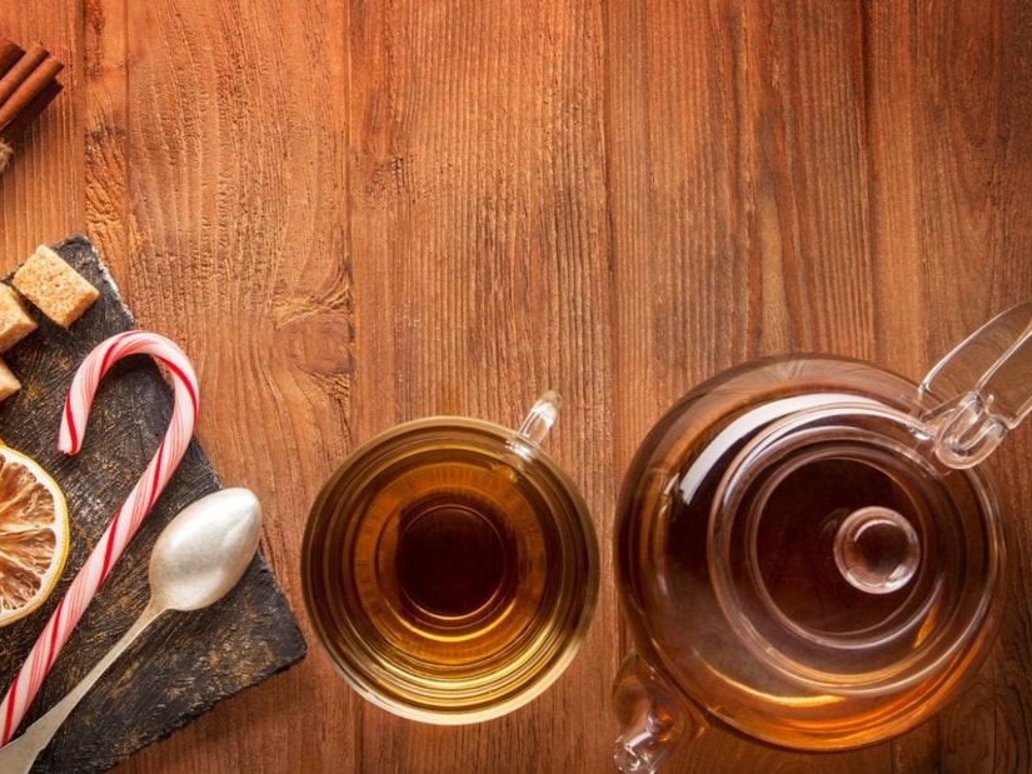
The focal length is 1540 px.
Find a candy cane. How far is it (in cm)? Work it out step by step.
Location: (121, 517)
Edge pixels: (1, 744), (163, 340)
Apparent size = sqrt((163 - 1)**2 + (744 - 340)**2) = 435 px
Real size ~ 13.0 cm
Distance = focal length * real size / apparent size = 1540 * 13.0 / 435 = 46.0 cm
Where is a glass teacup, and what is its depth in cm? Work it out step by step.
Location: (450, 568)
Edge pixels: (412, 717), (489, 423)
Apparent size = sqrt((489 - 412)**2 + (717 - 423)**2) = 304 px
Real size ~ 8.3 cm
Distance = focal length * real size / apparent size = 1540 * 8.3 / 304 = 42.0 cm
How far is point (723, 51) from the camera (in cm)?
48.0
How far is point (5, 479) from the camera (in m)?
0.451
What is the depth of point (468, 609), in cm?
43.3
